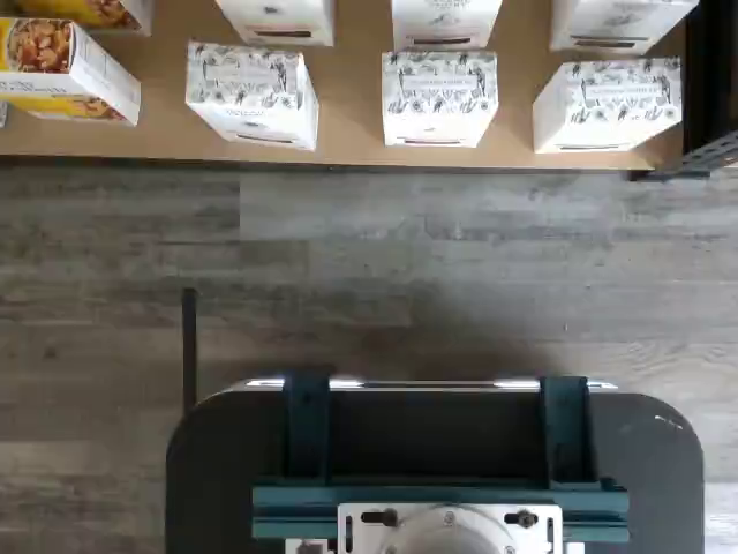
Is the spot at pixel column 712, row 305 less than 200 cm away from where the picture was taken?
yes
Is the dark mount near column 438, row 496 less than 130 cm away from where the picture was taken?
yes
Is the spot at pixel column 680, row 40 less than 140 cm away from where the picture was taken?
yes
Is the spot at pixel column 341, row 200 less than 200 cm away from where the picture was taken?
yes
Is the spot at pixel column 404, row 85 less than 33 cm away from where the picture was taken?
no
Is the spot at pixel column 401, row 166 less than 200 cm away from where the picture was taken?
yes
